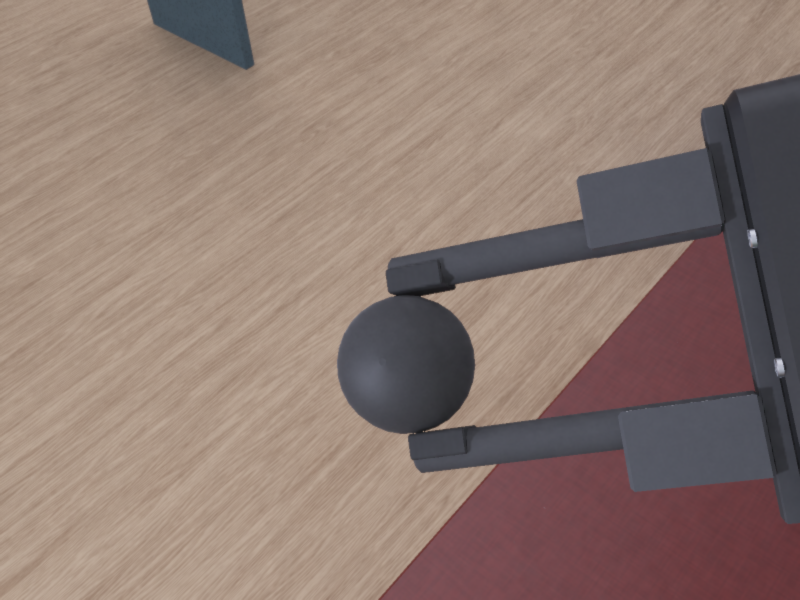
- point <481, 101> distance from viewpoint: 7 ft
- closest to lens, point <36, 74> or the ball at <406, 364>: the ball at <406, 364>
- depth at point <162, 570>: 4 ft
